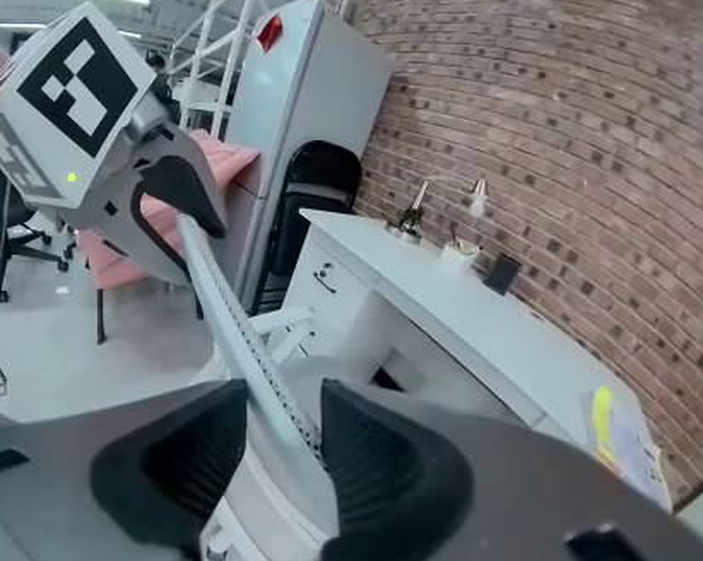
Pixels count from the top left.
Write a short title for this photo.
Robot grippers holding a pale chair
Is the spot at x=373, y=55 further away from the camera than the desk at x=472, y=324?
yes
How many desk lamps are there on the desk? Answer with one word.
One
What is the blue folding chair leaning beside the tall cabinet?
The folding chair is black, not blue.
